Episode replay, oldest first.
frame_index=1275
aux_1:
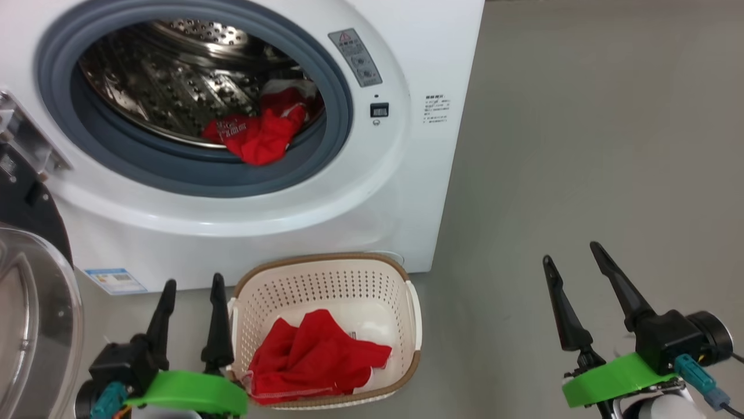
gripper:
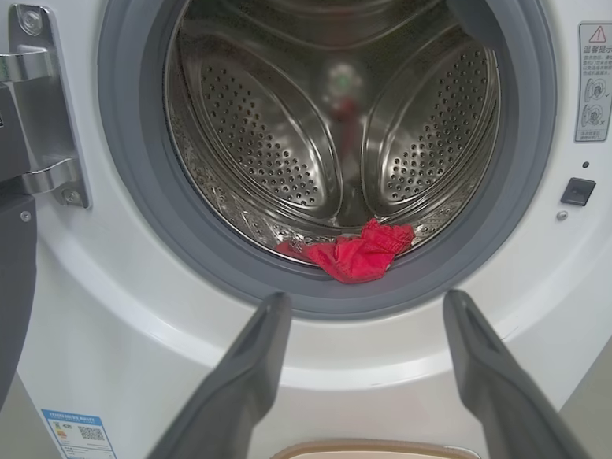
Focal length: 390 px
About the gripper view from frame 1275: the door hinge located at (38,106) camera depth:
11 in
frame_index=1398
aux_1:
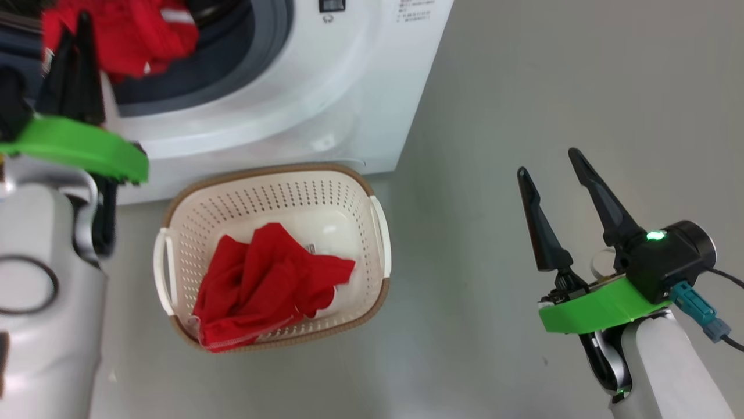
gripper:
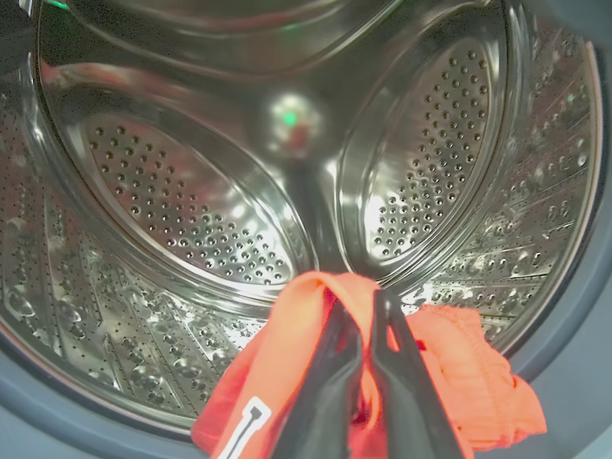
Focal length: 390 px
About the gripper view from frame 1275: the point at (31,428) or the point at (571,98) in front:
the point at (571,98)
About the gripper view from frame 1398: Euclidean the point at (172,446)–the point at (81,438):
2 in
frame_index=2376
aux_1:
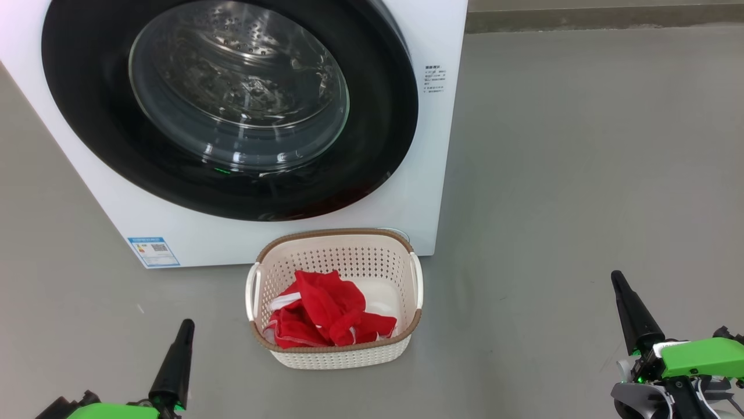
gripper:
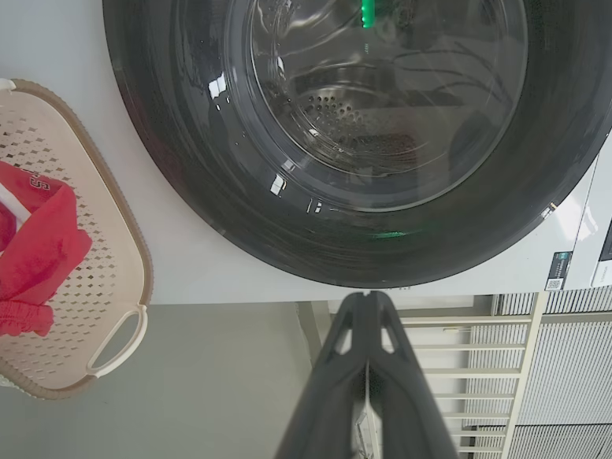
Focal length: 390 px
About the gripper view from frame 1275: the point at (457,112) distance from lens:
23 in
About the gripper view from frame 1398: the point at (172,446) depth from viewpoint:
10 in
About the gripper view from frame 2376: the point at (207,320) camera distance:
39 in
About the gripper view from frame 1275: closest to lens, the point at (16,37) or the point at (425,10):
the point at (16,37)
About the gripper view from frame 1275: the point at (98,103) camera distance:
12 in
